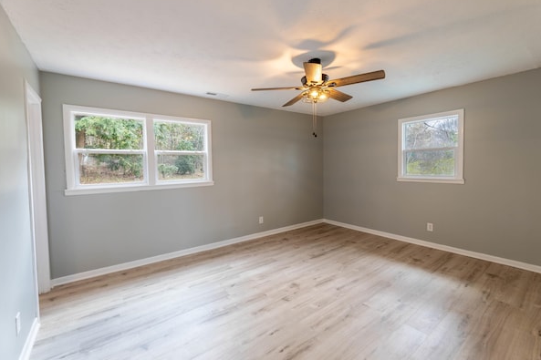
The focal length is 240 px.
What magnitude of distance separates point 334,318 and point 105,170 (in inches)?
129

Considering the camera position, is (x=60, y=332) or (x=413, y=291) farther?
(x=413, y=291)

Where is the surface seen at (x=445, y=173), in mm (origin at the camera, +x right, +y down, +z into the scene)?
(2785, -103, 3768)

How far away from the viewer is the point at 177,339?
2.05m

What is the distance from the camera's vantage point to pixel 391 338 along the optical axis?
1.96 m

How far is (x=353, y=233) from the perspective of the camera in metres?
4.81

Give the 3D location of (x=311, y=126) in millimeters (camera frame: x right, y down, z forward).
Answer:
(941, -1224, 5466)

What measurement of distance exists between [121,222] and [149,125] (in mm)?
1403

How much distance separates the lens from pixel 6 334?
1.58m

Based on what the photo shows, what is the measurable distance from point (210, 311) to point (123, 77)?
293 centimetres

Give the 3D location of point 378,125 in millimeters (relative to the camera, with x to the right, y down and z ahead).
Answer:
(2057, -1044, 4544)

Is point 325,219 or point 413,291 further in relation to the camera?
point 325,219

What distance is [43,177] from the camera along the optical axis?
2.84m

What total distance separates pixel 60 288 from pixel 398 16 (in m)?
4.38

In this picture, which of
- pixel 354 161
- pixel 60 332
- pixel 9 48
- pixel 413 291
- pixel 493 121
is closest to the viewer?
pixel 9 48

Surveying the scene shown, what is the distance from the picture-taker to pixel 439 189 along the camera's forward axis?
3807mm

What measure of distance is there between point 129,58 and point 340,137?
4.06 metres

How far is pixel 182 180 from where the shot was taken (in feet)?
12.8

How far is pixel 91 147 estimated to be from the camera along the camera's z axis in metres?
3.20

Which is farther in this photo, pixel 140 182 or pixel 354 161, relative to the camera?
pixel 354 161

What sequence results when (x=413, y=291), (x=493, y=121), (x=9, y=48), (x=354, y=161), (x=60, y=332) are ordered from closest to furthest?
(x=9, y=48), (x=60, y=332), (x=413, y=291), (x=493, y=121), (x=354, y=161)

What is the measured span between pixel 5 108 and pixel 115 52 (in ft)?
3.56

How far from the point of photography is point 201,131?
4.08m
